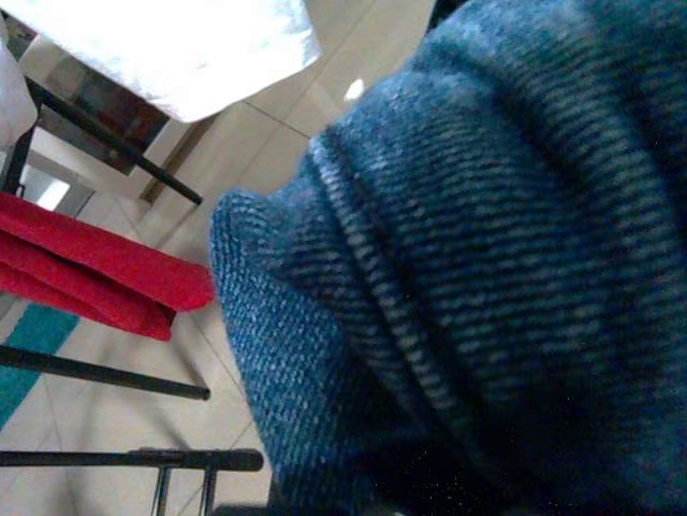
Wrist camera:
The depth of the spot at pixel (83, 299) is 39.8 cm.
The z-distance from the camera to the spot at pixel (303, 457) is 6.2 cm.
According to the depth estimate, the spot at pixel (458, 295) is 5.7 cm from the camera.
